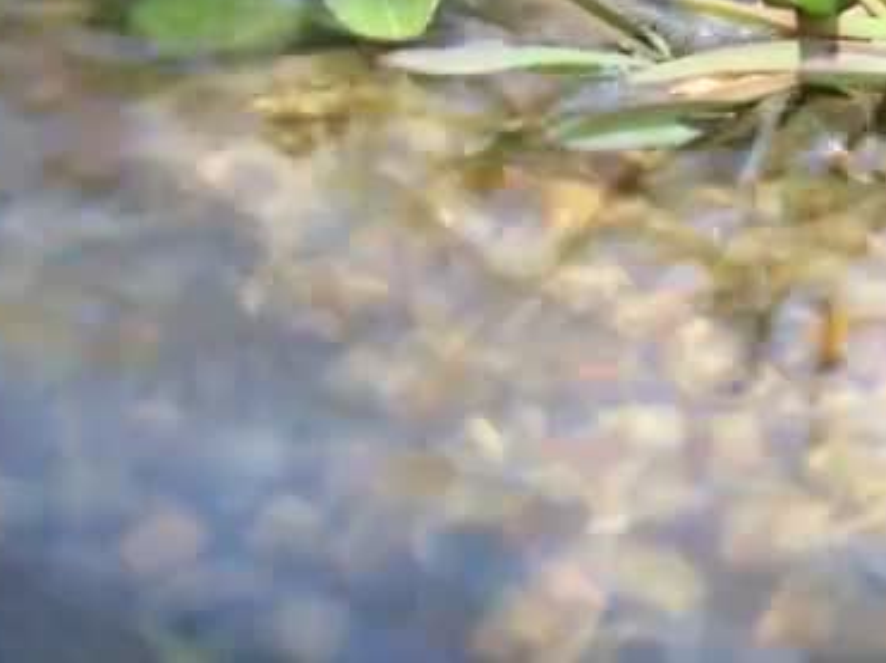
gripper opening for the pebble near (164, 542) (mm) = 9
the pebble near (164, 542) distance from lens (mm) = 426
